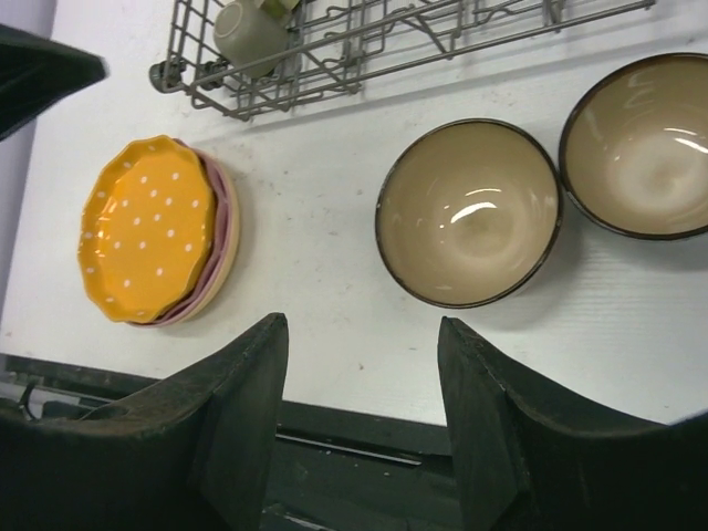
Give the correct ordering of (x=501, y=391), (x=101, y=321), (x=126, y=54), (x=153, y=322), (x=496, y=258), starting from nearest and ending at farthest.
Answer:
(x=501, y=391) < (x=496, y=258) < (x=153, y=322) < (x=101, y=321) < (x=126, y=54)

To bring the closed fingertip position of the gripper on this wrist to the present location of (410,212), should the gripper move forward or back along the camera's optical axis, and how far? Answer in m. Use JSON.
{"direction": "forward", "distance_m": 0.212}

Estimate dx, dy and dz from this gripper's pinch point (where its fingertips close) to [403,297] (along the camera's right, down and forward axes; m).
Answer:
(0.039, 0.008, 0.252)

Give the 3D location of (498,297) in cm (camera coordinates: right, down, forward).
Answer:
(9.0, 2.0, 29.5)

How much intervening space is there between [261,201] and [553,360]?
319mm

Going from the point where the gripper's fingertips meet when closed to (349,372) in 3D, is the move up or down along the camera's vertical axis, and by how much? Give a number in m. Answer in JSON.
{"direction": "down", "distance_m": 0.074}

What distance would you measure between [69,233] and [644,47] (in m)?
0.709

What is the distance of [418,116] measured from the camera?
42.2 centimetres

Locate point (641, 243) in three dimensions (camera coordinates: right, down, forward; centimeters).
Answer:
(19.4, -1.5, 31.5)

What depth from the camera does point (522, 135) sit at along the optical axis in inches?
12.02

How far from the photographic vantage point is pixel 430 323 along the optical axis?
0.384 metres

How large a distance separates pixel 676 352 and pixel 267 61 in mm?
420

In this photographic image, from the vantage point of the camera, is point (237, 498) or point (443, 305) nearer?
point (237, 498)

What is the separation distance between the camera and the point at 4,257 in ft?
2.513

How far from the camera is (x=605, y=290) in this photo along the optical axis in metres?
0.322

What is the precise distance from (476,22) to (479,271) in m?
0.214

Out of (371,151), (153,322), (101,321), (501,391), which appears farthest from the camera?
(101,321)

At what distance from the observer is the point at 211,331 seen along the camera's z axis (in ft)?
1.672

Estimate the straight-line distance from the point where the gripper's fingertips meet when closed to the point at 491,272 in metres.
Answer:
0.226

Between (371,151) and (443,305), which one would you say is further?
(371,151)

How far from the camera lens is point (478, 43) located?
15.81 inches

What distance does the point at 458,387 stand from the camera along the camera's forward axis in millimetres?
112

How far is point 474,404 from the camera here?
0.097 m

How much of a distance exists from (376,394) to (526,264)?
0.169m

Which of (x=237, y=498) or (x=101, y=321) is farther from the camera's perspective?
(x=101, y=321)

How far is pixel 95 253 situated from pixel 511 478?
56.6cm

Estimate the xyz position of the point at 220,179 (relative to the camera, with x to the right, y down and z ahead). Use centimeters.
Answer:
(-13.4, -8.7, 49.0)
